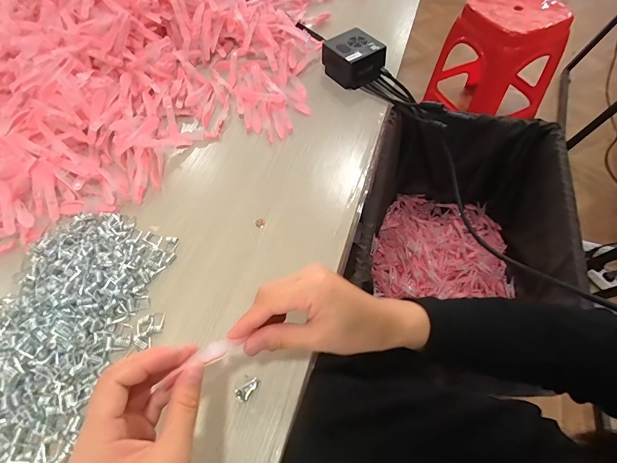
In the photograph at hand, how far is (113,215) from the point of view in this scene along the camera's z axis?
0.42m

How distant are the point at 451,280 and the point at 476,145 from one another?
43.1cm

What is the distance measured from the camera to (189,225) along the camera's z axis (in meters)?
0.43

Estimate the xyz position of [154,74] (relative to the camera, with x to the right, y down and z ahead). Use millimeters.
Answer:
(-246, -251, 548)

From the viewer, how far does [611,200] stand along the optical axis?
128.5cm

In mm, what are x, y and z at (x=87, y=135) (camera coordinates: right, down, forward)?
(-311, -135, 483)

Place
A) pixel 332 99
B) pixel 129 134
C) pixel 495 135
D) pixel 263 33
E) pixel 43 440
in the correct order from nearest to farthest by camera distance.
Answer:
pixel 43 440, pixel 129 134, pixel 332 99, pixel 263 33, pixel 495 135

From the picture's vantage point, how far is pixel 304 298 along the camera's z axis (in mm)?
258

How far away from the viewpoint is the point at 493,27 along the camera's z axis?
3.726ft

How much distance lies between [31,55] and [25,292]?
378mm

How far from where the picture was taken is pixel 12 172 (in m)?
0.44

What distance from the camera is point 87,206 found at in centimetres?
43.4

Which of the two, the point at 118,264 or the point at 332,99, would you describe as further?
the point at 332,99

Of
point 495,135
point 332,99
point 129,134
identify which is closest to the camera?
point 129,134

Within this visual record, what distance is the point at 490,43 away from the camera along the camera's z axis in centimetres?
117.2

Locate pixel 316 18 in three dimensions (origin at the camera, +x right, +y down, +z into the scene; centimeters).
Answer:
(1.4, -40.0, 64.5)

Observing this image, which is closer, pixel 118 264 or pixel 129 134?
pixel 118 264

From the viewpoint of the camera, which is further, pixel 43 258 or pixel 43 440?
pixel 43 258

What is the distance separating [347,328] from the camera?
27.1cm

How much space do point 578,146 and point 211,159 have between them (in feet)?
5.01

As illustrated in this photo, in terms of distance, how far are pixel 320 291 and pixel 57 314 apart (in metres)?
0.28

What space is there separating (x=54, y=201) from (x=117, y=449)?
0.36 m

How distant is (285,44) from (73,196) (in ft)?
1.30
